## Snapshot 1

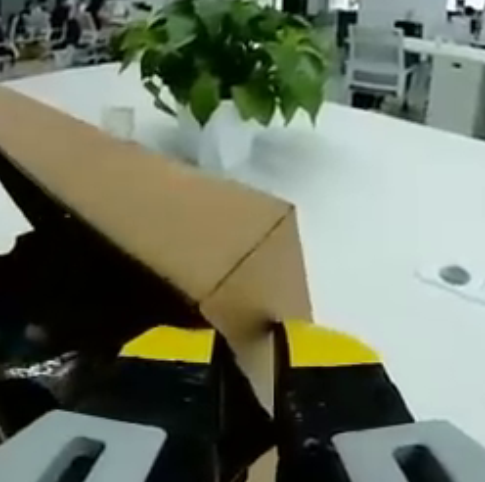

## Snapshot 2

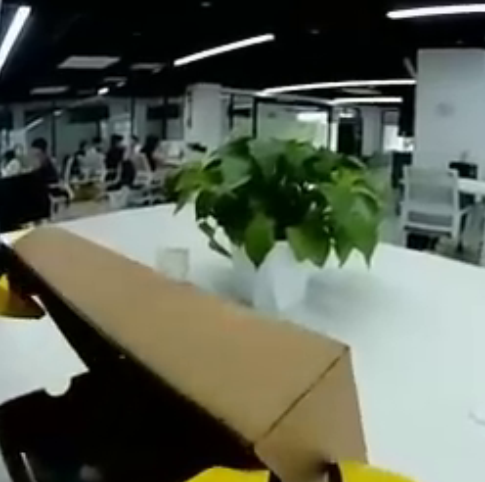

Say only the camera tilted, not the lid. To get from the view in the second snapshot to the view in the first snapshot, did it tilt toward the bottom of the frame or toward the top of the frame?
Toward the bottom of the frame.
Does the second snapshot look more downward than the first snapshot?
No.
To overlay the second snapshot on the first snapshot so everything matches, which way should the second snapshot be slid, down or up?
Up.
